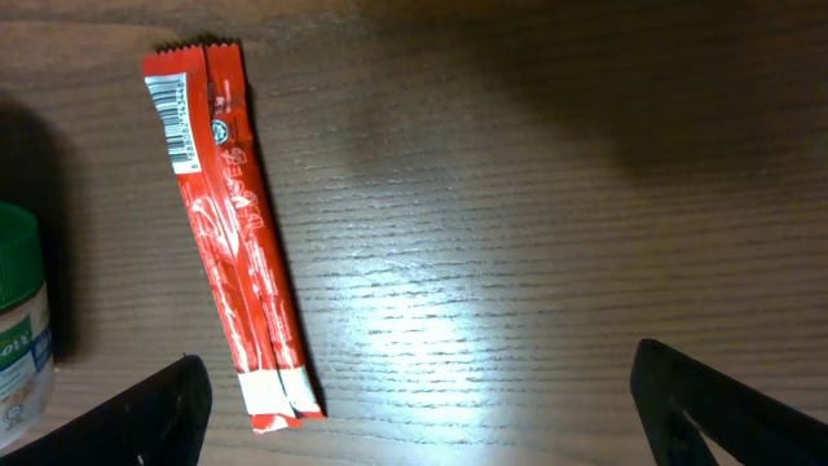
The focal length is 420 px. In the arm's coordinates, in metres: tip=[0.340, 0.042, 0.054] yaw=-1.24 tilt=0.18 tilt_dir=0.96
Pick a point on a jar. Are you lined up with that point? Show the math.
Jar: at (27, 364)
Spot straight below the gripper: (430, 276)
Gap right in the picture ≈ -0.152 m
Gap up in the picture ≈ -0.033 m
Picture right, in the arm's axes = (cos(yaw), sin(yaw)) = (cos(-1.24), sin(-1.24)) = (0.325, -0.946)
Picture up, in the arm's axes = (-sin(yaw), cos(yaw)) = (0.946, 0.325)
Move = gap right * picture right + gap up * picture up = -0.152 * (0.325, -0.946) + (-0.033) * (0.946, 0.325) = (-0.081, 0.133) m
Target = tip + move = (0.340, 0.042) + (-0.081, 0.133) = (0.259, 0.175) m
Distance to move = sqrt((-0.081)^2 + 0.133^2) = 0.156 m
Lined up (within 0.02 m)? 0.156 >= 0.02, so no
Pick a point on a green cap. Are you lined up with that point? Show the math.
Green cap: at (21, 259)
Spot straight below the gripper: (430, 276)
Gap right in the picture ≈ -0.148 m
Gap up in the picture ≈ 0.007 m
Picture right, in the arm's axes = (cos(yaw), sin(yaw)) = (cos(-1.24), sin(-1.24)) = (0.325, -0.946)
Picture up, in the arm's axes = (-sin(yaw), cos(yaw)) = (0.946, 0.325)
Move = gap right * picture right + gap up * picture up = -0.148 * (0.325, -0.946) + 0.007 * (0.946, 0.325) = (-0.041, 0.142) m
Target = tip + move = (0.340, 0.042) + (-0.041, 0.142) = (0.299, 0.184) m
Distance to move = sqrt((-0.041)^2 + 0.142^2) = 0.148 m
Lined up (within 0.02 m)? 0.148 >= 0.02, so no
